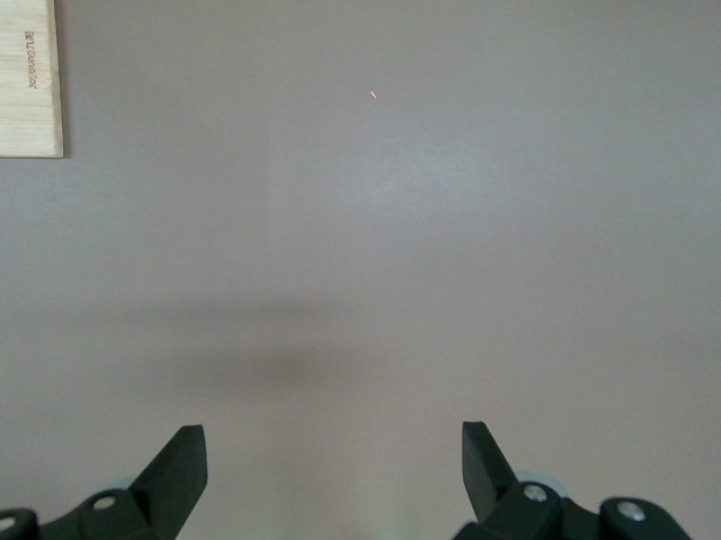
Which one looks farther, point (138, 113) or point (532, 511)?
point (138, 113)

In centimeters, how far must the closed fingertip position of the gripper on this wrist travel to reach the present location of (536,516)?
8.4

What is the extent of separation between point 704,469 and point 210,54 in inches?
36.96

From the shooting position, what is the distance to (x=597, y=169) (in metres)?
0.607

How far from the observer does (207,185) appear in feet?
1.941

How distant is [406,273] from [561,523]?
51.9cm

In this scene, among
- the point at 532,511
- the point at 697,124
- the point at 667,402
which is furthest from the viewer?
the point at 667,402

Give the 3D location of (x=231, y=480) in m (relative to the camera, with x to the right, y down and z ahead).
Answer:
(-0.194, 0.308, 0.637)

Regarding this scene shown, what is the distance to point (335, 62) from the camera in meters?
0.580

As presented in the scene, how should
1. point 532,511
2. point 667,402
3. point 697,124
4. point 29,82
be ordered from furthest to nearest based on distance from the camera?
point 667,402 → point 697,124 → point 29,82 → point 532,511

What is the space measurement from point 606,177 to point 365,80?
1.188 feet

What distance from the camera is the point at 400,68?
58.4 cm

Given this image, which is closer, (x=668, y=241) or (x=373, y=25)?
(x=373, y=25)

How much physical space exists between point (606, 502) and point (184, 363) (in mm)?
606

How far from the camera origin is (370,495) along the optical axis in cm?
64.7

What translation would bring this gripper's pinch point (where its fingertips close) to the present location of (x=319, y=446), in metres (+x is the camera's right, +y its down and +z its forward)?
(-0.054, 0.196, 0.472)

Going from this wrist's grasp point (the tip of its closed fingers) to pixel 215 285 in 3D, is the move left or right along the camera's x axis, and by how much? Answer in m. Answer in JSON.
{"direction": "left", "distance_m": 0.195}

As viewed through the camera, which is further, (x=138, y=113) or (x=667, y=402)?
(x=667, y=402)

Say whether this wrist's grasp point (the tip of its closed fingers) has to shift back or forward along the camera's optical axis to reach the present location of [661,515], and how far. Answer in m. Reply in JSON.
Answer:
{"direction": "back", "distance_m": 0.070}

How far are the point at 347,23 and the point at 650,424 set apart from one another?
72.6 centimetres

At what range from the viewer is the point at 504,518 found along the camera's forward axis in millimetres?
95

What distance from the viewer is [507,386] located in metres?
0.636

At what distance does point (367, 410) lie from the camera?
633 millimetres

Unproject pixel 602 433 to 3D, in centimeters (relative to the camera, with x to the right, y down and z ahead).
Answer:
(35.9, 24.4, 64.9)

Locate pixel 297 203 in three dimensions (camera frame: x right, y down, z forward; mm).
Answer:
(-90, -94, 598)

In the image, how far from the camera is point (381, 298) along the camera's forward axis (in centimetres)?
61.6

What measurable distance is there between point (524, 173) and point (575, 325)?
0.232 meters
